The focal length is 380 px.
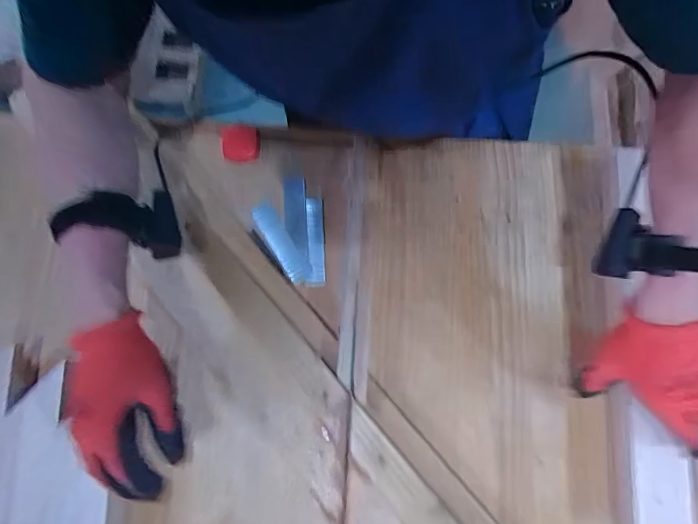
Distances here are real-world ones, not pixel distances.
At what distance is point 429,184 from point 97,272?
40.1 cm

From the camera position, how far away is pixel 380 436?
420 millimetres

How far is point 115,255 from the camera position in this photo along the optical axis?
0.352 meters

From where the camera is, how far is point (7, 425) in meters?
0.401

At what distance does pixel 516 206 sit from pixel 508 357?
0.665 feet

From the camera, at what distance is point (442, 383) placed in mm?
466

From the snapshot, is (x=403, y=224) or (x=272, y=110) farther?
(x=272, y=110)

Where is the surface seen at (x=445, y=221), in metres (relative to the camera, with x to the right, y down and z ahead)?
(0.132, -0.055, 0.514)

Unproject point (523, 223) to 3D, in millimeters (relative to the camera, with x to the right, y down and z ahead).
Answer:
(236, -52, 512)

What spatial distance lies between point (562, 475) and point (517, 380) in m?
0.117

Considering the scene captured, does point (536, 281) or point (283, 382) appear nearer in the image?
point (283, 382)

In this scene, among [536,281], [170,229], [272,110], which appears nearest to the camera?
[170,229]

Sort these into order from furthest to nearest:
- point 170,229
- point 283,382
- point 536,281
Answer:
point 536,281 > point 283,382 > point 170,229

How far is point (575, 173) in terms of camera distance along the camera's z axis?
527mm

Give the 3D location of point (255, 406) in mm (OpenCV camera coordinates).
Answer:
(-111, 172, 451)

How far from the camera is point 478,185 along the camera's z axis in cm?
52.3

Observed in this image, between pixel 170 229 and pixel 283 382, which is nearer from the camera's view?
pixel 170 229

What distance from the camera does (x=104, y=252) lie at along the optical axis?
0.342m

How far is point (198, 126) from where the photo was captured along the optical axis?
1.773ft

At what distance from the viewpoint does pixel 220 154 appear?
53.2 centimetres

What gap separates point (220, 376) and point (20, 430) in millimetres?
202

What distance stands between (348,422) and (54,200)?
36.3 centimetres

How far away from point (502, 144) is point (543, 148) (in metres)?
0.059
